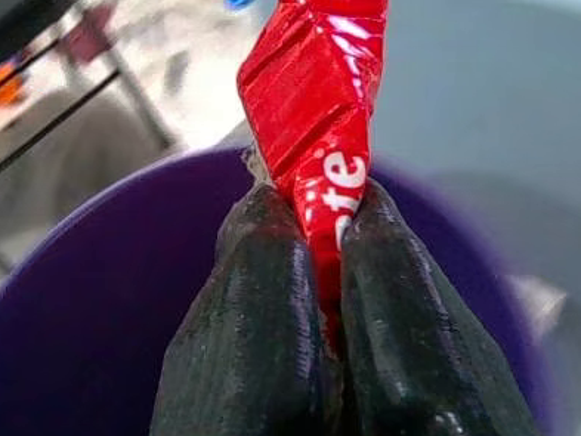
Q1. what depth is the surface at column 463, row 343 at
Tell me briefly.
A1. It's roughly 6.5 cm from the lens.

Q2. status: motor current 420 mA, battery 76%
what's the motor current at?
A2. the motor current is 420 mA.

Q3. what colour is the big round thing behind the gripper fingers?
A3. it's a deep purple.

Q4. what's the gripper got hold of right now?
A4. it's pinching a crumpled, shiny red wrapper with white lettering.

Q5. Guess how far the crumpled red wrapper at column 315, row 92 is from the lens. Tell me briefly.
A5. Maybe 9.1 cm.

Q6. What's the distance between the crumpled red wrapper at column 315, row 92 and the surface at column 14, row 402? Tell me briefly.
A6. Looks like 30.7 cm.

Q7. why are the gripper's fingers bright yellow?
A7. they're black, not yellow

